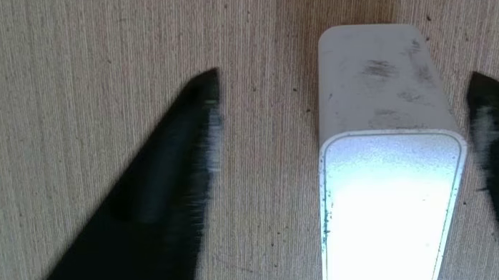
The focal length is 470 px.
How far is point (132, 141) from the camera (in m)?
0.150
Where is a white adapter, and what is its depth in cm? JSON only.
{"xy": [392, 143], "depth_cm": 8.0}
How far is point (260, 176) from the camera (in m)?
0.154
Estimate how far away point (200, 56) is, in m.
0.141
